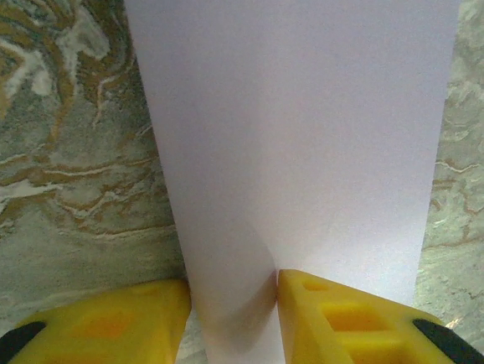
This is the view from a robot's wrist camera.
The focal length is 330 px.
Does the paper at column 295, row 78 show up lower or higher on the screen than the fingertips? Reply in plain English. The paper at column 295, row 78 is higher in the shot.
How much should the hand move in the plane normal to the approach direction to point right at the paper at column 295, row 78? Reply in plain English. You'd move 17 millimetres right and 56 millimetres up.
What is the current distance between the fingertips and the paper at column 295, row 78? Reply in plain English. 60 millimetres away.
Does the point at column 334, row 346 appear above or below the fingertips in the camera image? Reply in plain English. In the camera image, the point at column 334, row 346 is below the fingertips.
